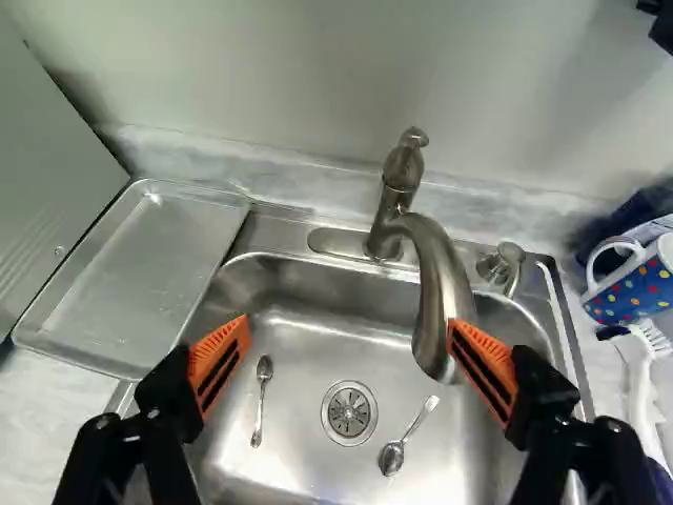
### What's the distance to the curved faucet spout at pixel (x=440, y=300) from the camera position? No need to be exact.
Approx. 19 cm

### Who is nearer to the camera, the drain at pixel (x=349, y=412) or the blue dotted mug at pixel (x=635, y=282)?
The blue dotted mug

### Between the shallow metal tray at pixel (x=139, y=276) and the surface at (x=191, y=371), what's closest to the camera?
The surface at (x=191, y=371)

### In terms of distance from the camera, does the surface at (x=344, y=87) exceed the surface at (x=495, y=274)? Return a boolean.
False

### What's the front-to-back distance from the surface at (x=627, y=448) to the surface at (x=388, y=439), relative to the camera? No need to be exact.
Approx. 40 cm

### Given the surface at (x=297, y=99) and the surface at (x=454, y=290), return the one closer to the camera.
The surface at (x=454, y=290)

